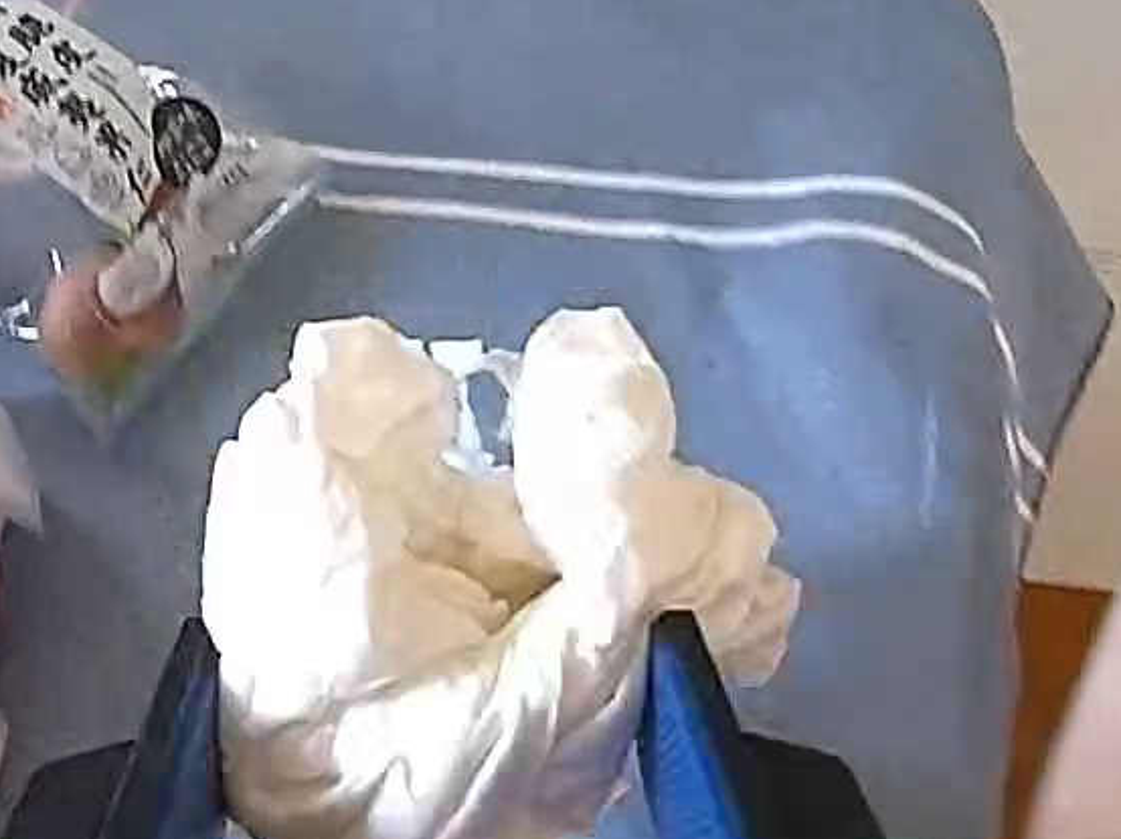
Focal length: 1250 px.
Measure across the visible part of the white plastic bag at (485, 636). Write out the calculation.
Real size ~ 5.2 cm
Opposite edges: (275, 391), (618, 792)
Size in pixels = sqrt((618 - 275)**2 + (792 - 391)**2) = 528 px
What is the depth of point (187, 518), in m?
0.215
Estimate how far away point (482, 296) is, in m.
0.243
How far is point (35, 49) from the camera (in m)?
0.222
